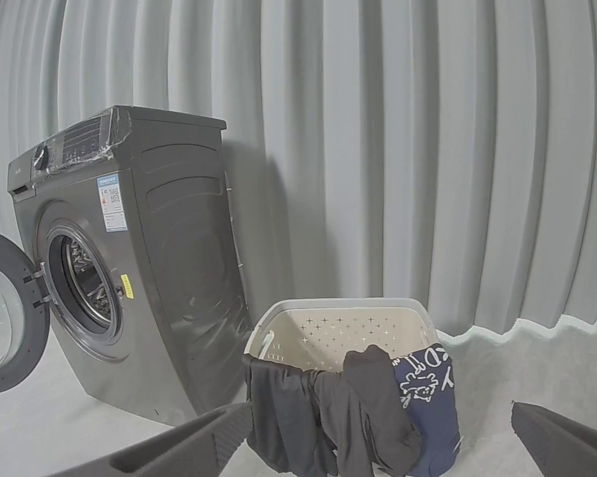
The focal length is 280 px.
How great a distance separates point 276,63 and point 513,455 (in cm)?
137.1

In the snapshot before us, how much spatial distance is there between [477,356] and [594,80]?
1.115 metres

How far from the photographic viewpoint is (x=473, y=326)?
96.8cm

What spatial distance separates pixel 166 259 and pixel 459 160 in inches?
35.21

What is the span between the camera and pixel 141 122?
557 mm

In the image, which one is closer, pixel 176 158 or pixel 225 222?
pixel 176 158

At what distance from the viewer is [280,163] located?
97.9 cm

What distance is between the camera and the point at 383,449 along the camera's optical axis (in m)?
0.404

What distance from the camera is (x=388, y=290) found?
1025 mm

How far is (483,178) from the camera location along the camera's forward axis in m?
0.794

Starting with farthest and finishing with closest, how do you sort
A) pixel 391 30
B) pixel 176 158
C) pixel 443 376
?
1. pixel 391 30
2. pixel 176 158
3. pixel 443 376

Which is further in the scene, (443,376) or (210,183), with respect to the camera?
(210,183)

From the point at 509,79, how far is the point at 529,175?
343 millimetres

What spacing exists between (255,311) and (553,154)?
1291 mm

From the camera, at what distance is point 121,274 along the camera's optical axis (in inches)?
23.30

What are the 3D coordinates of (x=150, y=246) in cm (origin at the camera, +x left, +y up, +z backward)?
(32.1, -1.2, -59.8)

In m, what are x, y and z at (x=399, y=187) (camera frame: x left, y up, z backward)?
(-0.331, 0.177, -0.896)

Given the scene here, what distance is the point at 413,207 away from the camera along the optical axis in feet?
2.828

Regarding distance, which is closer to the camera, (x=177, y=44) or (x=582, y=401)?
(x=582, y=401)

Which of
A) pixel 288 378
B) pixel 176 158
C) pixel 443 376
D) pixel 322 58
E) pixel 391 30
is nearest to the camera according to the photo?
pixel 443 376

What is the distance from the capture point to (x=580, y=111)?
608mm

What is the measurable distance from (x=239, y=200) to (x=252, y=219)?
8.4 cm

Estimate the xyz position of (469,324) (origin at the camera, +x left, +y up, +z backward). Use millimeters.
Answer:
(-678, -348, -949)
